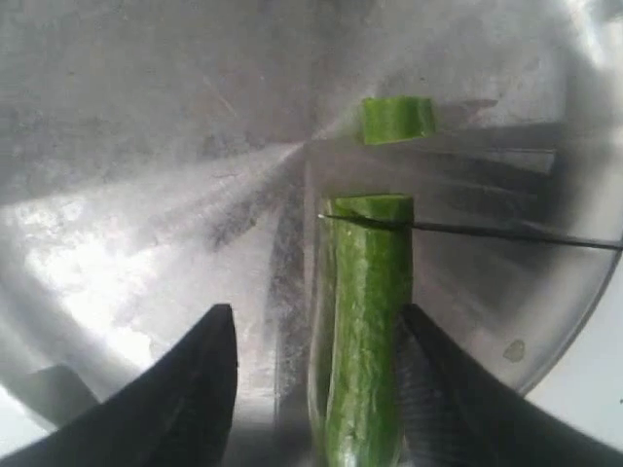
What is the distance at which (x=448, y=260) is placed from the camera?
187 millimetres

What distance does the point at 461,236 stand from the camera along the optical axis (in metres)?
0.187

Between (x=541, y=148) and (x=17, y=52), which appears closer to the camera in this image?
(x=17, y=52)

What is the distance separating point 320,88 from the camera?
175mm

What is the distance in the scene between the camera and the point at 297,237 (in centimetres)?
17.7

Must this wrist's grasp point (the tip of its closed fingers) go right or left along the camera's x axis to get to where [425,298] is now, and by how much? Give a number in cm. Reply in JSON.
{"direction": "right", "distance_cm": 4.3}

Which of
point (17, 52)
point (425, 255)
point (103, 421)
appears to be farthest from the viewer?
point (425, 255)

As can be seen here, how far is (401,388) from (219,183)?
0.098 m

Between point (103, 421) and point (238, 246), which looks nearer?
point (103, 421)

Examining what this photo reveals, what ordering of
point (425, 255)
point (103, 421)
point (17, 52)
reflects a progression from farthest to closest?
point (425, 255) → point (17, 52) → point (103, 421)

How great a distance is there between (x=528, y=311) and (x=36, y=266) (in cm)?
18.6

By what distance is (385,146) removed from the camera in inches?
7.08

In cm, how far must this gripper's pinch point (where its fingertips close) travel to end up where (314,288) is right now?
5.9

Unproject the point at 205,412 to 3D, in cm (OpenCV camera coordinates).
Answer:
(-1.8, 3.4, 8.3)

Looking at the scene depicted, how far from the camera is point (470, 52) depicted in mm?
183

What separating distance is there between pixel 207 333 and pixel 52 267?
0.098 metres

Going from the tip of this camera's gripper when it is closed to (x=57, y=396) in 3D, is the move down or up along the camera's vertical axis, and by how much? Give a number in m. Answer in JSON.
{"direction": "down", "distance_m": 0.033}

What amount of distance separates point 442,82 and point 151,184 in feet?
0.373

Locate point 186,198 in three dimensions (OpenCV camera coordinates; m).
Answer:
(-0.044, -0.005, 0.171)

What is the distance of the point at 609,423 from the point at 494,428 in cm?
18.8

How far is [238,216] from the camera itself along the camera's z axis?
0.173 m

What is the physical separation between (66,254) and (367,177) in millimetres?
110

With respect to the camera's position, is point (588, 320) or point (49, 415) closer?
point (49, 415)

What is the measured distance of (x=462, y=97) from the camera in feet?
0.602

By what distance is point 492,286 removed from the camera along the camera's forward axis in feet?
0.628

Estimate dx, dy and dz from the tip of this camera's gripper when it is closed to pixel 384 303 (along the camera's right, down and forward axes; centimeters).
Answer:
(1.7, -0.9, 0.0)

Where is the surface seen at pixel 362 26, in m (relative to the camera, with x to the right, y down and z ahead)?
(0.019, -0.068, 0.176)
